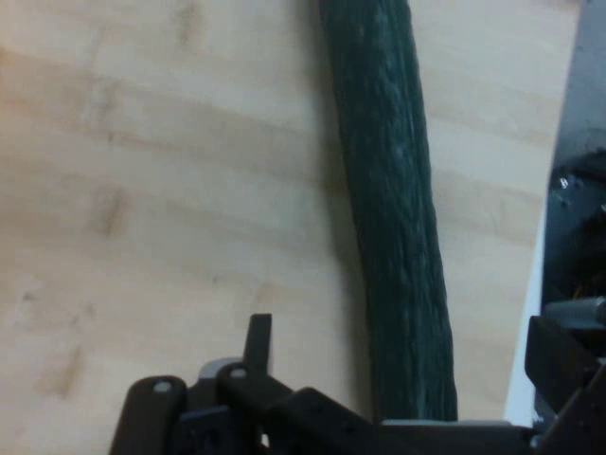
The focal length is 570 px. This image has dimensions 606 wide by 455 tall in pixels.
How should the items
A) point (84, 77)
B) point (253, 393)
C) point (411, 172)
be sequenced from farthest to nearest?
point (84, 77)
point (411, 172)
point (253, 393)

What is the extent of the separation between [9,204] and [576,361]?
0.784 ft

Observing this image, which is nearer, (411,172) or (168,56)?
(411,172)

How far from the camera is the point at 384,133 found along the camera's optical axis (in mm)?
246

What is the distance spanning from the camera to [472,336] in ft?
0.89

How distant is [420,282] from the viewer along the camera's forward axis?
0.780 ft

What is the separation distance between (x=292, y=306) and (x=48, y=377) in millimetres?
112

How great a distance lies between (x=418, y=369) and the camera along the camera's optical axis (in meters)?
0.23

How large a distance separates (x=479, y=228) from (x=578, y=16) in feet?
0.40

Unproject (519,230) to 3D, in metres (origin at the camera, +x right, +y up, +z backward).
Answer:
(0.105, -0.002, -0.280)

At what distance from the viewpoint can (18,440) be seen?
9.92 inches

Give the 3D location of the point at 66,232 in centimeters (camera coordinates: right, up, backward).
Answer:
(-10.8, -0.3, -26.4)

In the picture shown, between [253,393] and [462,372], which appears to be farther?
[462,372]

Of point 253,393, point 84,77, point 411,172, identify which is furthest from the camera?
point 84,77

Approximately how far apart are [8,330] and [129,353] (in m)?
0.05

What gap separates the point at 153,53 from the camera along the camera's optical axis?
277 millimetres

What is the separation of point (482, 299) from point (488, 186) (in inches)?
2.17

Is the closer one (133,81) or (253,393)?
(253,393)

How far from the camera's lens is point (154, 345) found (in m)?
0.26

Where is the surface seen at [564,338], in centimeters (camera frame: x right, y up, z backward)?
(6.8, -2.9, -15.1)

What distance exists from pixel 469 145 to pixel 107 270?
182 millimetres

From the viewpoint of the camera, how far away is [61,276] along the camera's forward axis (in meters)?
0.26

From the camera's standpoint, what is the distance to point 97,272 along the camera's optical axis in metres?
0.26
